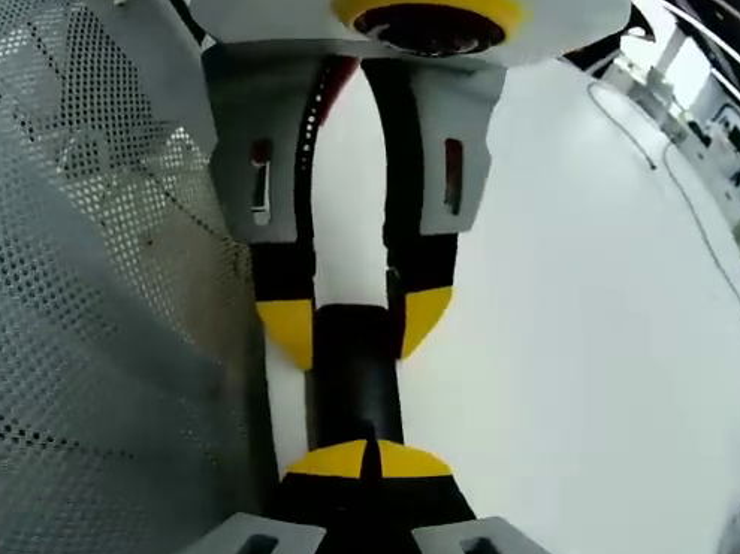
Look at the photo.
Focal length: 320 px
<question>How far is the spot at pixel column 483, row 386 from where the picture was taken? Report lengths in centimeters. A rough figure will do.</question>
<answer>15 centimeters from the camera.</answer>
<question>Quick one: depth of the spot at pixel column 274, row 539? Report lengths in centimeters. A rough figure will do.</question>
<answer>Approximately 5 centimeters.</answer>
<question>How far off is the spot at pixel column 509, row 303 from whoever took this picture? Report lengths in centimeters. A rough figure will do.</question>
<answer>About 18 centimeters.</answer>
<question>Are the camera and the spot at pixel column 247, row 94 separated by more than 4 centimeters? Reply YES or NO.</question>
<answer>YES.</answer>
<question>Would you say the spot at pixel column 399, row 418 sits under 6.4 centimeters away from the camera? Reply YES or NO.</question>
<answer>NO.</answer>
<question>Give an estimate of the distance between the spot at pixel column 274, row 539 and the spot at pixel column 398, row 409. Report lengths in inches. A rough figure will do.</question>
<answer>About 4 inches.</answer>
